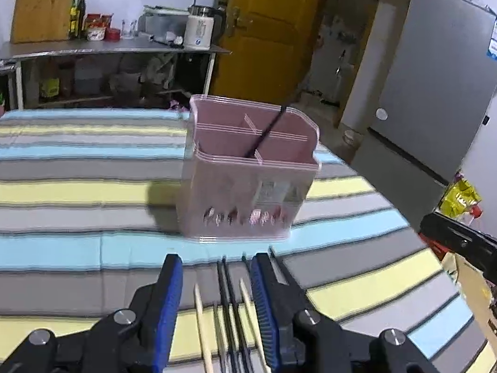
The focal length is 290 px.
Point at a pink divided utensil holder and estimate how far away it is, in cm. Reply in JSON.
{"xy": [250, 175], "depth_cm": 29.2}
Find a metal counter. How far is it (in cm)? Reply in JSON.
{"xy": [114, 46], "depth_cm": 118.3}
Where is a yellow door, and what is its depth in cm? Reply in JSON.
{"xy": [280, 6], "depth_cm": 159.6}
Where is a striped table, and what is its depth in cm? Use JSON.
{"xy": [32, 194], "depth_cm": 32.5}
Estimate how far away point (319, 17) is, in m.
2.900
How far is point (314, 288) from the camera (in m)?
0.303
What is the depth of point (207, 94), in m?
1.584
